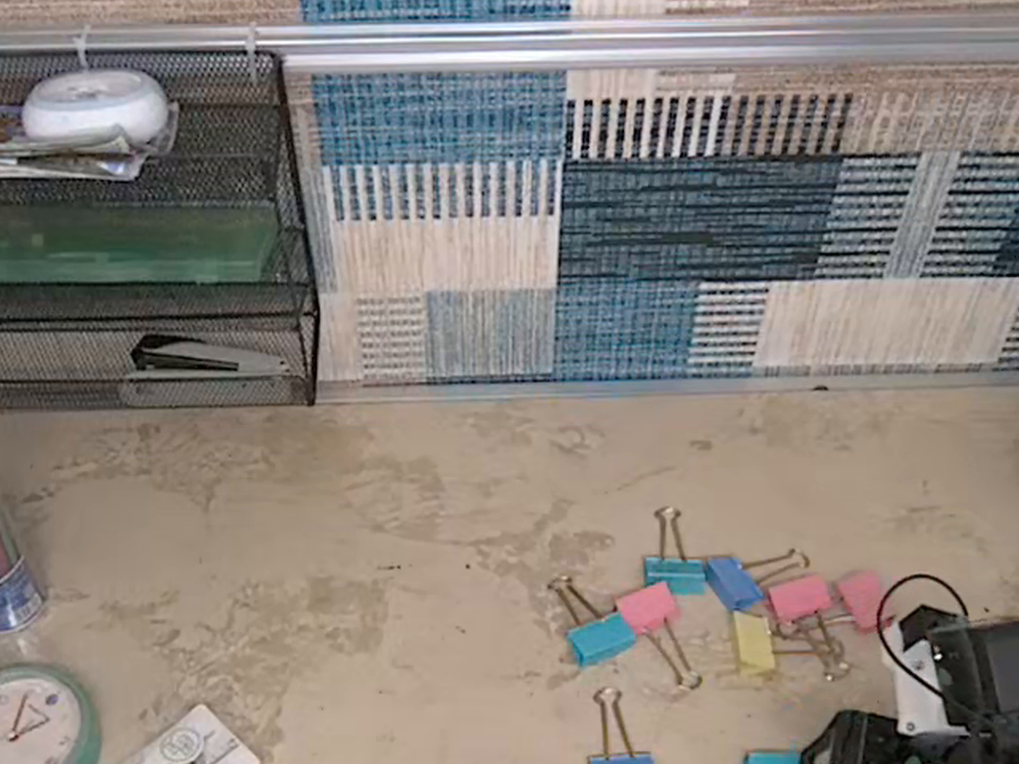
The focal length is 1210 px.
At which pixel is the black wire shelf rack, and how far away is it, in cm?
(91, 225), 108.5 cm
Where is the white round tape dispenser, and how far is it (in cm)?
(81, 104), 91.2 cm
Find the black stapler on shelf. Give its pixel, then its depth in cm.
(155, 350), 112.3 cm
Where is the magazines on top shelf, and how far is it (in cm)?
(62, 129), 88.4 cm
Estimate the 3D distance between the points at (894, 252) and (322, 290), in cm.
54.9
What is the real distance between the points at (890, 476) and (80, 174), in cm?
76.7
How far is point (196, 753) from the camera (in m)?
0.968
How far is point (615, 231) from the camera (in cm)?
112.8
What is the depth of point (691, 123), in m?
1.047
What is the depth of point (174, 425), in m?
1.205
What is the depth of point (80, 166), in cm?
81.6
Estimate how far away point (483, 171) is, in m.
1.081
